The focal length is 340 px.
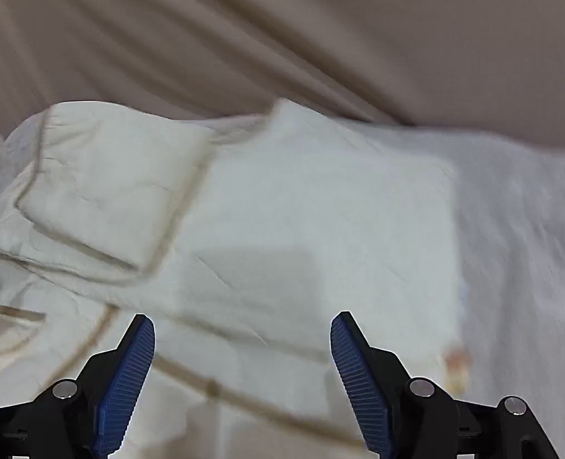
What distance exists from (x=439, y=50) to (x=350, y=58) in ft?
0.367

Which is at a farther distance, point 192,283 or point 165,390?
point 192,283

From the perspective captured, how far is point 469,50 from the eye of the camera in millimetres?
325

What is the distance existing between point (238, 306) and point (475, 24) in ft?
1.296

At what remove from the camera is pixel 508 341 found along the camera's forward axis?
0.657ft

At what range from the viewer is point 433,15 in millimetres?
305

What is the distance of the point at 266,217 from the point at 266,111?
0.218 meters

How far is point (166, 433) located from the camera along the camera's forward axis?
0.576ft

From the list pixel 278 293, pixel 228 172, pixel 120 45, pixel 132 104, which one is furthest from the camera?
pixel 132 104

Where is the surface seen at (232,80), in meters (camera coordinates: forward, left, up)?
(0.424, 0.063, 0.200)

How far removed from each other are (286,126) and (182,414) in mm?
290

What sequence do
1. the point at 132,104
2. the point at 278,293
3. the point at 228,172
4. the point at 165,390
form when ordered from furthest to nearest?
the point at 132,104 > the point at 228,172 > the point at 278,293 > the point at 165,390

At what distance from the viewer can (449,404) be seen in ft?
0.221

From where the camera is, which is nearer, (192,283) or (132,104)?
(192,283)

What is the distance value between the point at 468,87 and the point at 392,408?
419 mm

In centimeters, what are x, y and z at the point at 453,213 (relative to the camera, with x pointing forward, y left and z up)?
(29.7, -16.3, 1.5)

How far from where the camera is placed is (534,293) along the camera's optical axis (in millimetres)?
221

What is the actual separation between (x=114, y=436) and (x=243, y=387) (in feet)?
0.471

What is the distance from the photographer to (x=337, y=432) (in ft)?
0.573

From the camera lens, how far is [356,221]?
293 millimetres

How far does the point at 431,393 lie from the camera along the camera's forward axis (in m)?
0.072

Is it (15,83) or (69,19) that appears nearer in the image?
(69,19)

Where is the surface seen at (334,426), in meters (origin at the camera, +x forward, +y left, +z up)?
(0.178, -0.033, -0.116)
